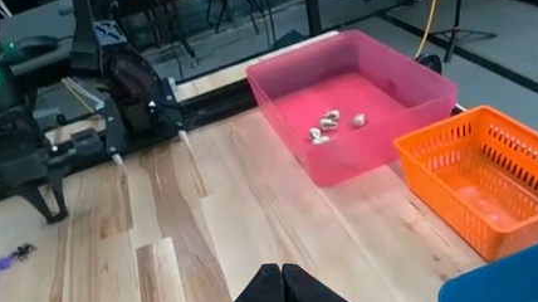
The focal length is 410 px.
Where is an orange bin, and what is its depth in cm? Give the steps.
Position in the image: (505, 184)
Edges: (450, 224), (536, 132)
Span in the image = √((536 - 450)² + (224 - 132)²) = 126 px
Actual span ≈ 12.3 cm
Depth = focal length · actual span / span in the image = 410 · 12.3 / 126 = 40.0 cm
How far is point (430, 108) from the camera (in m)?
0.444
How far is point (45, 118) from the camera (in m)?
2.715
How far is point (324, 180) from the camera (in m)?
0.470
